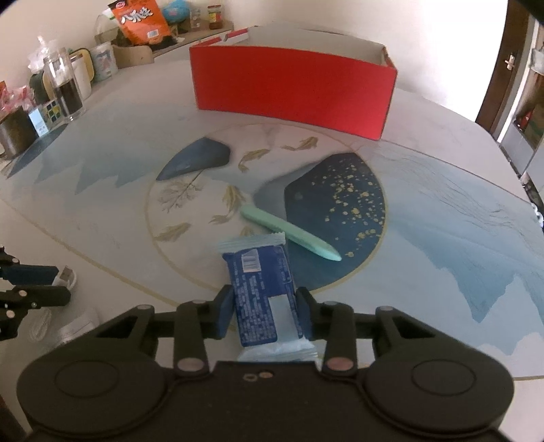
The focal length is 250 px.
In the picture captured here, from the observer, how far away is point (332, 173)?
0.259 meters

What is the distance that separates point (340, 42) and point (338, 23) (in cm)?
74.1

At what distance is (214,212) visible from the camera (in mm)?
225

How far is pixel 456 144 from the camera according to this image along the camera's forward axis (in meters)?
0.325

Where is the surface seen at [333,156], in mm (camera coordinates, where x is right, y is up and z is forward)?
(78, 88, 279)

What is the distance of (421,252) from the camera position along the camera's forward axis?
0.198 meters

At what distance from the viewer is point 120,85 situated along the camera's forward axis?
50.1cm

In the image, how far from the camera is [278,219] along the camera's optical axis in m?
0.212

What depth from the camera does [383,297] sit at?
6.86 inches

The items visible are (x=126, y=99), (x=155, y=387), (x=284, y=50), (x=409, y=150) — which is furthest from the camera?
(x=126, y=99)

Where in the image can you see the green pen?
[289, 232]

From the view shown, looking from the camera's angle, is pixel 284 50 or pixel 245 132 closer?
pixel 284 50

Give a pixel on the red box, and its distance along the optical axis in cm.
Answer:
(292,85), 28.1 cm

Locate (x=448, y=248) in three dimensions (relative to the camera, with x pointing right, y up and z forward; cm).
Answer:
(17.8, -1.6, 20.0)

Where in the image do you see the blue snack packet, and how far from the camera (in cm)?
(261,292), 14.2 cm

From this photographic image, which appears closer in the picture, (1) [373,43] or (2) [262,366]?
(2) [262,366]

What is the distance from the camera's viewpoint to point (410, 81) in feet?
2.881

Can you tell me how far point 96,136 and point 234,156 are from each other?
0.866 ft

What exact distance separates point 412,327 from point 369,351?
0.256 ft

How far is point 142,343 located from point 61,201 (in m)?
0.292
